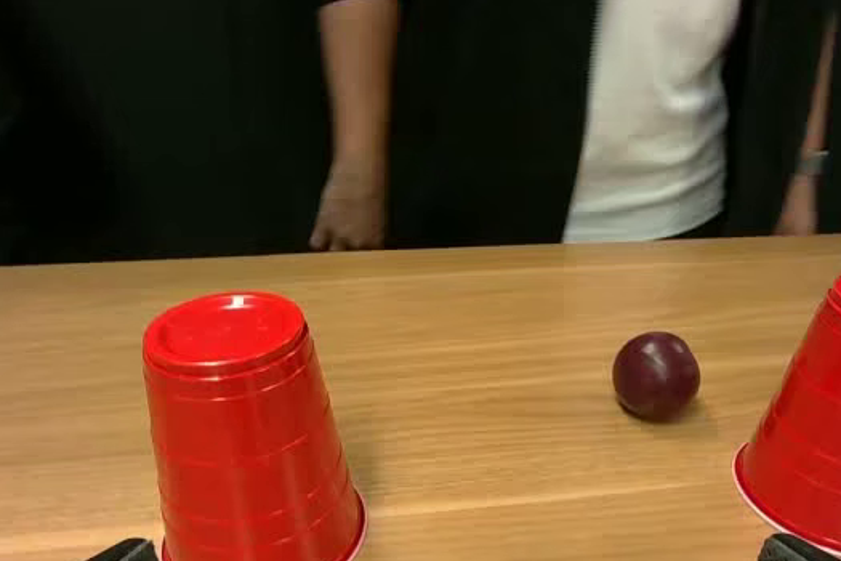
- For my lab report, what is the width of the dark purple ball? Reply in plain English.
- The dark purple ball: about 5.1cm.
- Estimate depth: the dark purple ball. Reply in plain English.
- I'd say 36.3cm.
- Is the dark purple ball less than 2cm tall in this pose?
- No
